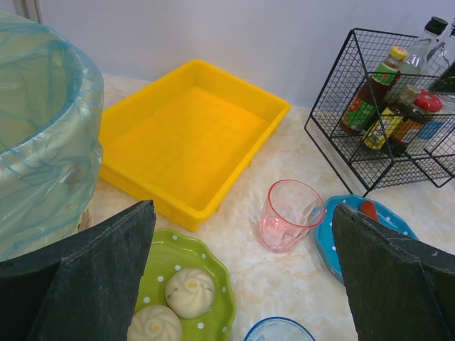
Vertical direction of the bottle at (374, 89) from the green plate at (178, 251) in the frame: up
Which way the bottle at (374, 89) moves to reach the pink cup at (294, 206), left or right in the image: left.
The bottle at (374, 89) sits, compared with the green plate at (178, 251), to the right in the photo.
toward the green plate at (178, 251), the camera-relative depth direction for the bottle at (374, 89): closer
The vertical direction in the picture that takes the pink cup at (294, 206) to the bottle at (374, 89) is up.
